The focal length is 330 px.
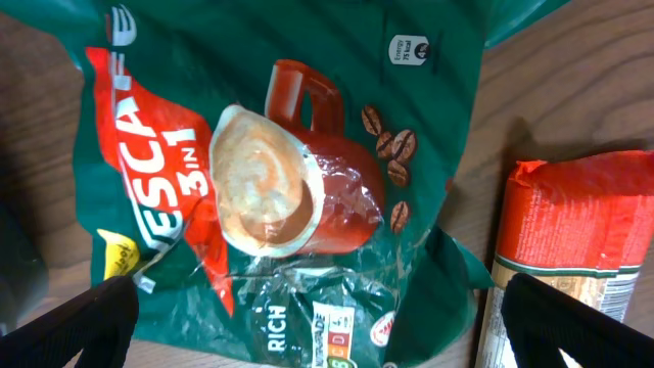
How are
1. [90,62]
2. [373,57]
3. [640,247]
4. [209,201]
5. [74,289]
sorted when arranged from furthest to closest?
1. [74,289]
2. [640,247]
3. [90,62]
4. [209,201]
5. [373,57]

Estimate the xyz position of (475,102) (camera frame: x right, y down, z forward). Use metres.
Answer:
(0.088, -0.047, 0.193)

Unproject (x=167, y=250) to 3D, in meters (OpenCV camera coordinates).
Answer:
(-0.071, 0.031, 0.149)

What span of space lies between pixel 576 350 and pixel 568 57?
180 mm

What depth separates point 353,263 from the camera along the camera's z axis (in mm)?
119

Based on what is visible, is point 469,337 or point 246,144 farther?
point 469,337

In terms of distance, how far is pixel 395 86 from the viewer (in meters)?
0.112

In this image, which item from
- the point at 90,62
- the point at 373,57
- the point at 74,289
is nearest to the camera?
the point at 373,57

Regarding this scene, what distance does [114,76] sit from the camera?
0.132m

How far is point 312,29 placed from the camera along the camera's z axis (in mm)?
104

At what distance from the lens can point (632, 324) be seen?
0.787 ft

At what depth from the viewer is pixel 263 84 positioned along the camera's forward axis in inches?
4.20

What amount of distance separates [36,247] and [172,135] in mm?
164

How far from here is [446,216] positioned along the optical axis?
0.697 ft

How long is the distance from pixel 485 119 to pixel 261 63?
0.147 m

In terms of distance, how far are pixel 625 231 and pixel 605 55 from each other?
3.92 inches

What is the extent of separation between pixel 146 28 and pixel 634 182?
249 mm

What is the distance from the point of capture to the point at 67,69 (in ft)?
0.603

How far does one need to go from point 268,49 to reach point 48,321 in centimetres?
8.8

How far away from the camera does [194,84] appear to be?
11.4 cm

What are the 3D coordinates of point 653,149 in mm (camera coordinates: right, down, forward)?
(202, -20, 202)

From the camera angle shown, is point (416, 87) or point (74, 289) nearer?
point (416, 87)

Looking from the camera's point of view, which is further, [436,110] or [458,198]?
[458,198]
